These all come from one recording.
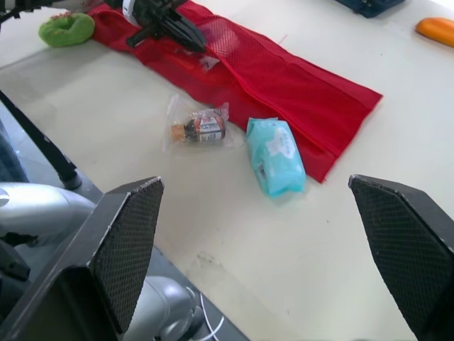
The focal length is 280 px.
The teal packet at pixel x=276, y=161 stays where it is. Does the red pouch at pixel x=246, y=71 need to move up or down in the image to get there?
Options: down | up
down
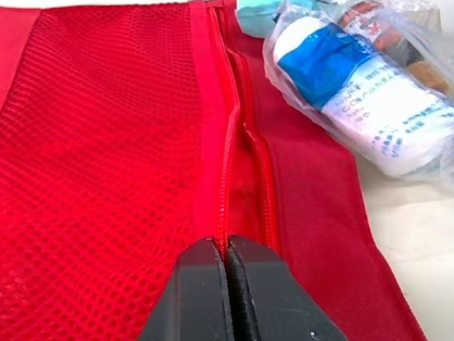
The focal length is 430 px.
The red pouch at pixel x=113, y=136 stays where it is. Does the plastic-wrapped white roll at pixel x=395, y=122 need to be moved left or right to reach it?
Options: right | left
left
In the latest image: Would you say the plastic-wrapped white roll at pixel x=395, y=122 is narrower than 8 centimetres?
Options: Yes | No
Yes
